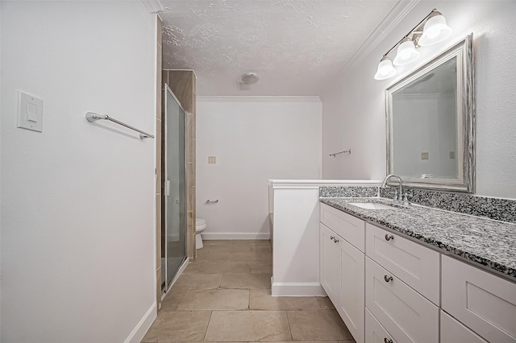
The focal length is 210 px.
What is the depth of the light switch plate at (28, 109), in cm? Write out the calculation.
Edges: (30, 94), (29, 130)
True size ≈ 11.5 cm
Size in the image = √((30 - 29)² + (130 - 94)²) = 36 px
Depth = focal length · true size / size in the image = 210 · 11.5 / 36 = 67.1 cm
